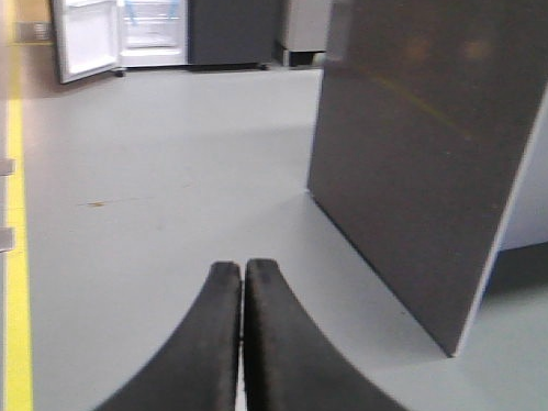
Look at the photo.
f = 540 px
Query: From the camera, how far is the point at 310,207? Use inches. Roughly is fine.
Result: 73 inches
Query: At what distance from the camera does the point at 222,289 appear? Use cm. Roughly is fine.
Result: 10 centimeters
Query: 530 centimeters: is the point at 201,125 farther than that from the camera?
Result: No
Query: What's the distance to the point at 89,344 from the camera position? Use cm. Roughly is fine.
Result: 126 centimeters
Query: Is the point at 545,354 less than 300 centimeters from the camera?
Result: Yes
